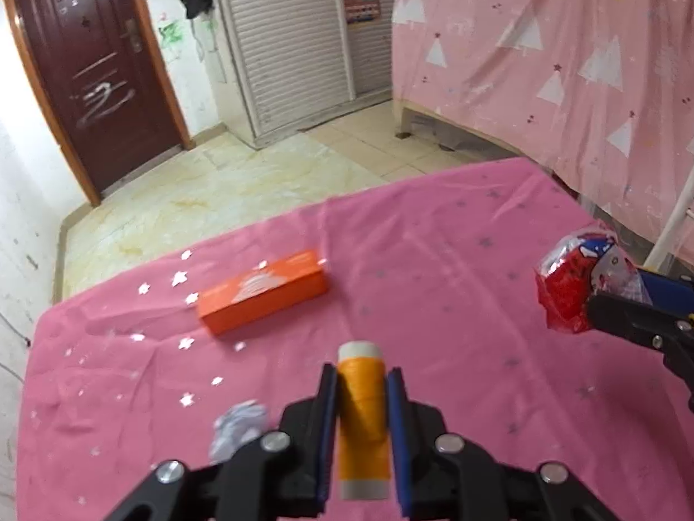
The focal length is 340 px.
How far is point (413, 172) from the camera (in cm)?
165.6
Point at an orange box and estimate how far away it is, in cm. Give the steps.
Location: (261, 291)
Edge pixels: (251, 270), (269, 314)
Size in pixels = sqrt((269 - 251)^2 + (314 - 270)^2) = 48 px
Real size: about 3.3 cm
Distance = focal length * real size / size in pixels = 340 * 3.3 / 48 = 23.4 cm
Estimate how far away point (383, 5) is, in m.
1.755
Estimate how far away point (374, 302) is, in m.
0.236
